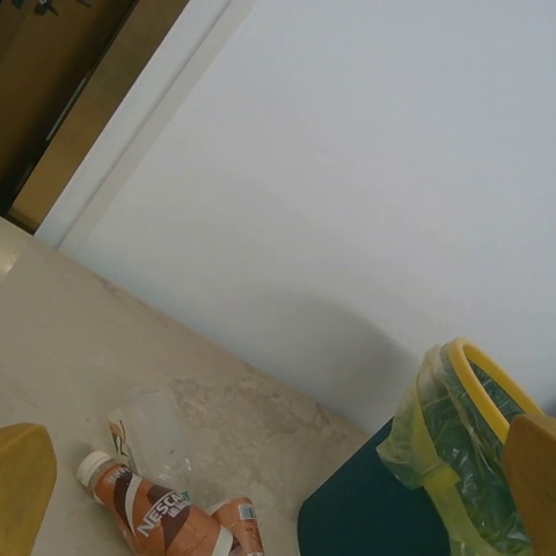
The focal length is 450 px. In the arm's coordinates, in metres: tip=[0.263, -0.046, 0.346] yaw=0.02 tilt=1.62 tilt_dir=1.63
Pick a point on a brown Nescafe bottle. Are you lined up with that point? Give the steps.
Brown Nescafe bottle: at (154, 509)
Going straight down, the gripper lands: below the picture
Offset right in the picture ~ 0.093 m
Offset up in the picture ~ 0.200 m
Picture right, in the arm's axes = (cos(yaw), sin(yaw)) = (cos(0.02), sin(0.02)) = (1.000, 0.020)
Picture up, in the arm's axes = (-sin(yaw), cos(yaw)) = (-0.020, 1.000)
Move = offset right * picture right + offset up * picture up = 0.093 * (1.000, 0.020) + 0.200 * (-0.020, 1.000) = (0.089, 0.202) m
Goal = tip + move = (0.263, -0.046) + (0.089, 0.202) = (0.352, 0.156) m
Length of the move = sqrt(0.089**2 + 0.202**2) = 0.221 m
Lined up (within 0.02 m)? 0.221 >= 0.02, so no
